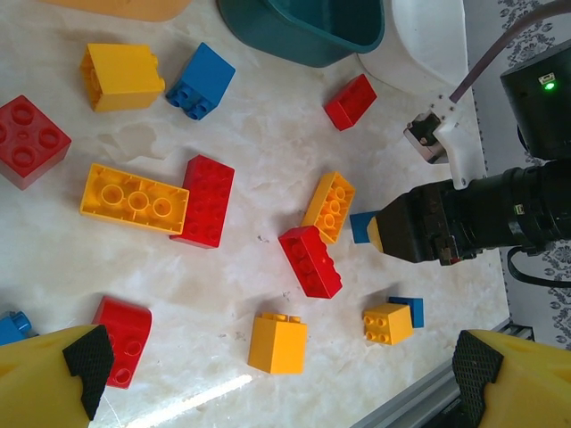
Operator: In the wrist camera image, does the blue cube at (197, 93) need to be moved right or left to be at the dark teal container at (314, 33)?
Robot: right
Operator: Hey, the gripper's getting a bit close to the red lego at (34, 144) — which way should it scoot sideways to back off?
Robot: right
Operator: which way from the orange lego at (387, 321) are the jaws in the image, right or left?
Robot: left
